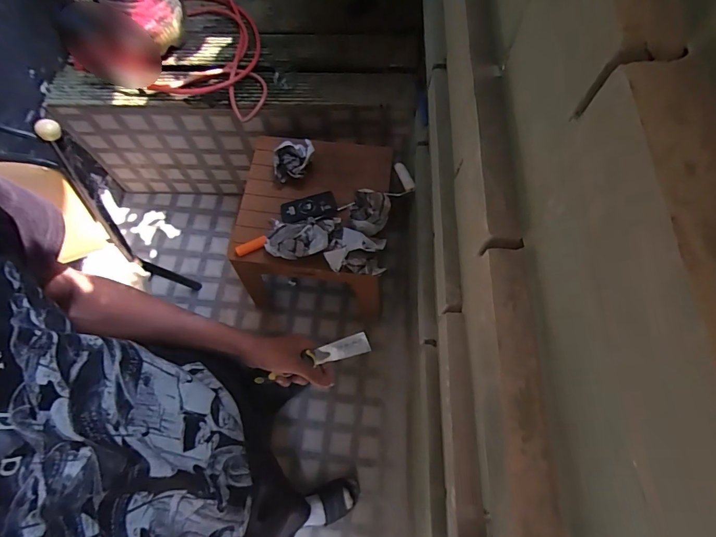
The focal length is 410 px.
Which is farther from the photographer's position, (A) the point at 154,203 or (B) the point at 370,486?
(A) the point at 154,203

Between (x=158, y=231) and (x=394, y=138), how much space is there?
3.405 feet

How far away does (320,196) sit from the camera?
4.210 feet

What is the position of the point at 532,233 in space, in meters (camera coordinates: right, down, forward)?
(0.210, -0.042, 0.494)

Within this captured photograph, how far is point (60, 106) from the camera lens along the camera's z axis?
127.5cm

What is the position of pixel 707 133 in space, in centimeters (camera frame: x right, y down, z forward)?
(19.7, -7.6, 23.2)

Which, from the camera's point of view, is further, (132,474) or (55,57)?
(55,57)

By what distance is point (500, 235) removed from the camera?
52.7 centimetres

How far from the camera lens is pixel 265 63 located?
1.365m

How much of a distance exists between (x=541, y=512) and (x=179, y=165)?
1610 mm

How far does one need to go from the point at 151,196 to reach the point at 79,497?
5.654 feet

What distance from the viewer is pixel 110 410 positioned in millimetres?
310

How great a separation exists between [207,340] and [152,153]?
1211 millimetres

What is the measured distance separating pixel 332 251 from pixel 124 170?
105.5 centimetres

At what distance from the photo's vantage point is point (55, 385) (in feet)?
0.874

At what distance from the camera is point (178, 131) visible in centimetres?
139.4

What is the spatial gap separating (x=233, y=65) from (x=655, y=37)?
1.336 m

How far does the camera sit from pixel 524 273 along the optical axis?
0.487 metres

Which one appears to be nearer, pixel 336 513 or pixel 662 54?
pixel 662 54

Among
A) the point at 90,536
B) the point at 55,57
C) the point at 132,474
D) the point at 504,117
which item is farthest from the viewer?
the point at 55,57

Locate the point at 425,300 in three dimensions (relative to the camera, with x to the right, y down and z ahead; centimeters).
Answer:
(18.2, 8.7, 111.2)

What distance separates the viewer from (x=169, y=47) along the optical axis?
4.385 ft

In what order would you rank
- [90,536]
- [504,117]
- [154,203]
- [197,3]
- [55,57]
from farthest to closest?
[154,203] > [197,3] > [55,57] > [504,117] > [90,536]
